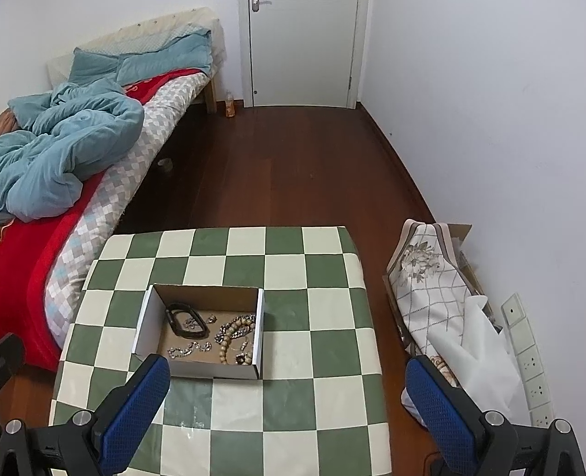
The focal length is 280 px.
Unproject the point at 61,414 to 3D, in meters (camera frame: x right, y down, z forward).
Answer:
(-0.403, 0.286, 0.292)

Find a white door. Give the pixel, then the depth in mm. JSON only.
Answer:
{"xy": [303, 32], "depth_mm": 1759}

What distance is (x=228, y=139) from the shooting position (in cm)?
181.6

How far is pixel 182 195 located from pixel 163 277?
0.998m

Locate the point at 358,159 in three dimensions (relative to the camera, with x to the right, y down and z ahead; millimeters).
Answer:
(402, -491, 1674)

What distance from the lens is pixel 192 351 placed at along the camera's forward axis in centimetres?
40.7

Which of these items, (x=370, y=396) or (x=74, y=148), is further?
(x=74, y=148)

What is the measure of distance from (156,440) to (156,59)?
7.182ft

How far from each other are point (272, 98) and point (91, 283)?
7.075ft

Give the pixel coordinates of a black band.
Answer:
(185, 320)

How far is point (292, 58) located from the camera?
193.4cm

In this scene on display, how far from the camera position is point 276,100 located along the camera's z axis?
2222 millimetres

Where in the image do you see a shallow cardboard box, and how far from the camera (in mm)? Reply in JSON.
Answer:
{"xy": [201, 367], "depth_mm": 343}

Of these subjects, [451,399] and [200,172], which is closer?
[451,399]

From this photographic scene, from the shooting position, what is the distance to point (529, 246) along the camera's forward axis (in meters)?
0.613

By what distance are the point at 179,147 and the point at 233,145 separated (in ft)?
1.236

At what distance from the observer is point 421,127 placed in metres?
1.264

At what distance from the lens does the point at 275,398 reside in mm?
363

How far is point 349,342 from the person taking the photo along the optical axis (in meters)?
0.428

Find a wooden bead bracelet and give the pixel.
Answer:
(224, 344)

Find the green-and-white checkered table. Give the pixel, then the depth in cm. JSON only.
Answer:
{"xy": [270, 447], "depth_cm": 31.1}

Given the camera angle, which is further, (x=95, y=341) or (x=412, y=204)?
(x=412, y=204)
